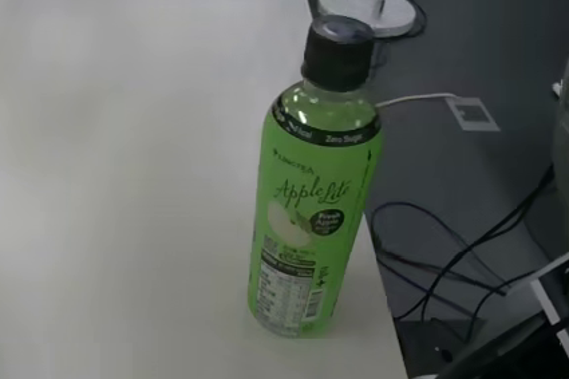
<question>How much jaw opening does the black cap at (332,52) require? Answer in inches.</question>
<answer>1.2</answer>
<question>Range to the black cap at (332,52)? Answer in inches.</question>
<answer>9.1</answer>
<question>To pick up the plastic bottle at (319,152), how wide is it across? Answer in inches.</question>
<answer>2.3</answer>
